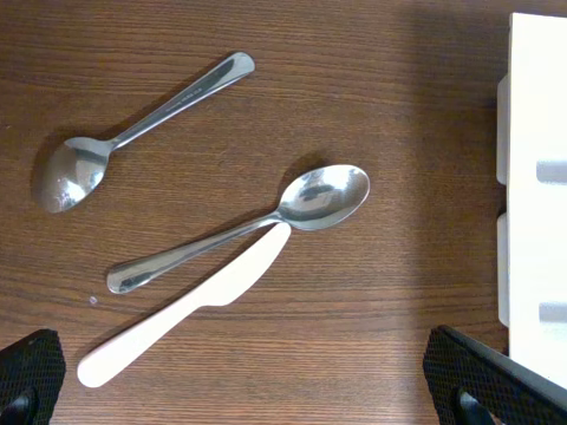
The axial distance from the jaws to the stainless-steel spoon at (323, 197) is 18 cm.
The straight-line distance between the gripper tips and the pale plastic knife at (187, 309) is 18 cm.
The side of the gripper that the stainless-steel spoon at (323, 197) is on is the right.
